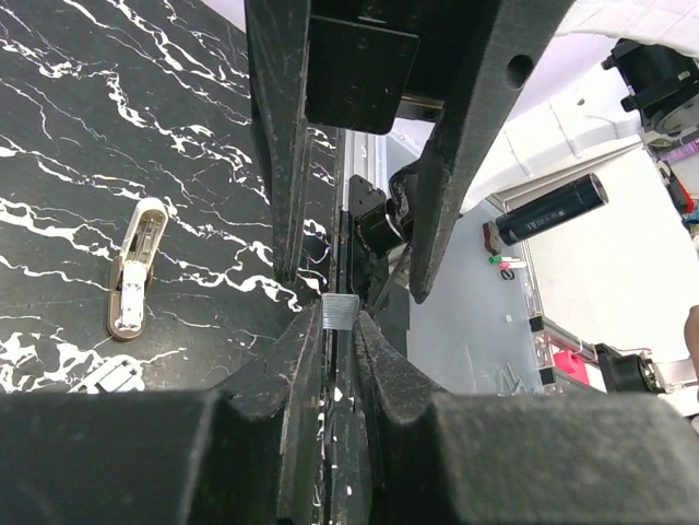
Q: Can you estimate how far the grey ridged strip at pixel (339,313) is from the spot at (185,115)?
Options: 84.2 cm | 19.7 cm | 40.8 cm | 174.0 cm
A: 40.8 cm
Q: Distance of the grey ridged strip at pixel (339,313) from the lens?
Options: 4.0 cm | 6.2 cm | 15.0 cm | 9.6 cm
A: 15.0 cm
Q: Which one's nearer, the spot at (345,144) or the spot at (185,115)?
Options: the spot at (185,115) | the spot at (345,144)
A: the spot at (185,115)
